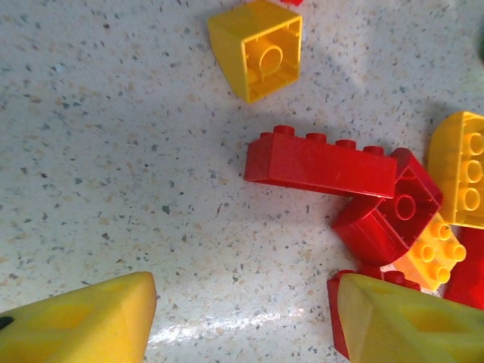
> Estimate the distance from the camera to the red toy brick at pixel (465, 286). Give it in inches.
6.9 inches
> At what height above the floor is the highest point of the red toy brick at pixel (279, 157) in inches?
1.2 inches
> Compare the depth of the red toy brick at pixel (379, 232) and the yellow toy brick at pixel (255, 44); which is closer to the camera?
the yellow toy brick
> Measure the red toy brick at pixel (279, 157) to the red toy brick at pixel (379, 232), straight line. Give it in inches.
2.8 inches
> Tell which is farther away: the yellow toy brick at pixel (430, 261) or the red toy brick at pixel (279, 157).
the yellow toy brick
